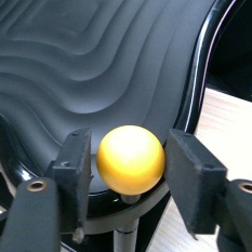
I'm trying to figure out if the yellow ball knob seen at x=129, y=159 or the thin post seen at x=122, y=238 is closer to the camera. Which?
The closer one is the yellow ball knob.
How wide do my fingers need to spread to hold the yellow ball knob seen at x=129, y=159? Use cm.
Looks like 3 cm.
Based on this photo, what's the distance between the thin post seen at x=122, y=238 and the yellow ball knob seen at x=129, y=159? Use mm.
My estimate is 60 mm.
